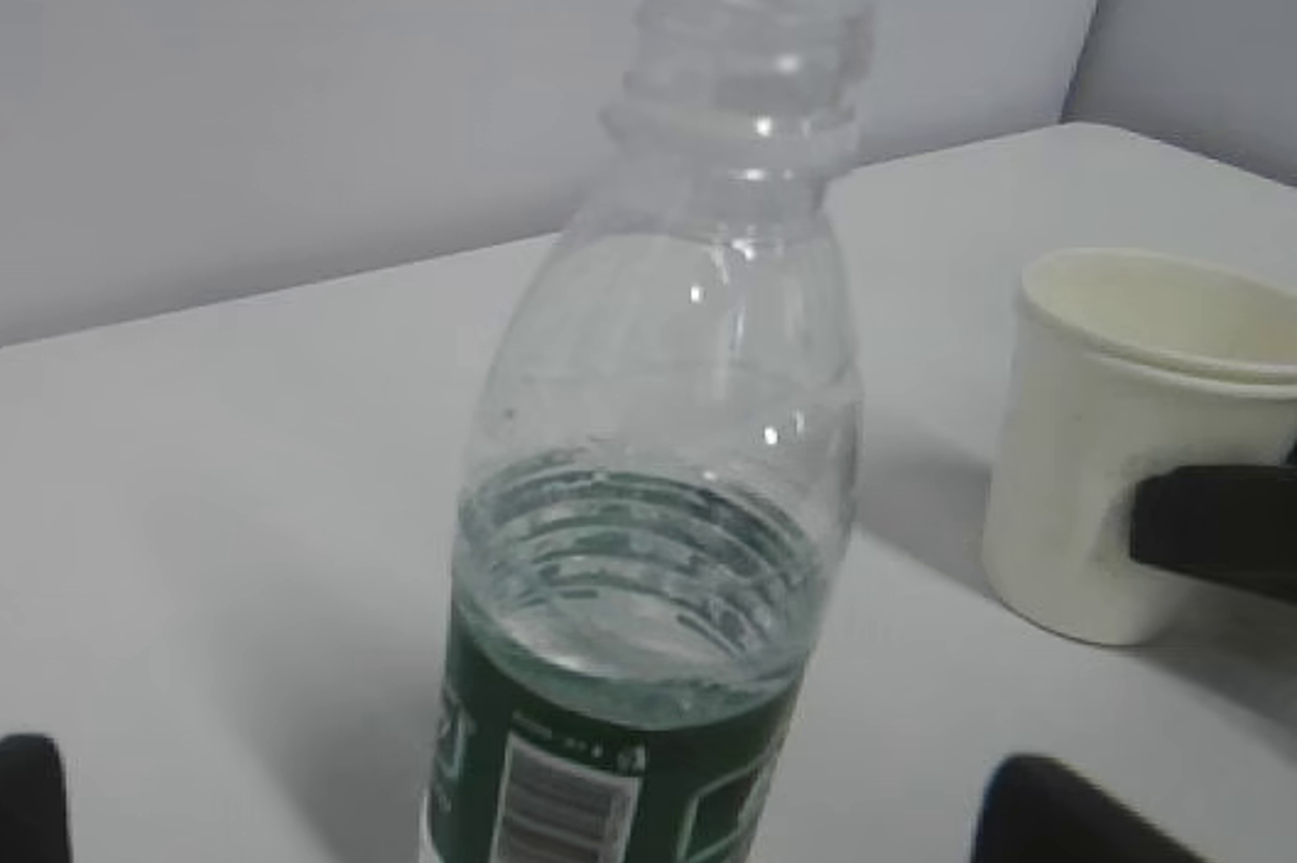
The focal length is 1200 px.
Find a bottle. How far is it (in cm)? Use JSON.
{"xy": [655, 508], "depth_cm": 16.6}
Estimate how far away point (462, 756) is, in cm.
19.0
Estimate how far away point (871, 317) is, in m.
0.500
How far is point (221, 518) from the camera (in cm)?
33.5
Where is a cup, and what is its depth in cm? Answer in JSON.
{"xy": [1141, 479], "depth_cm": 29.4}
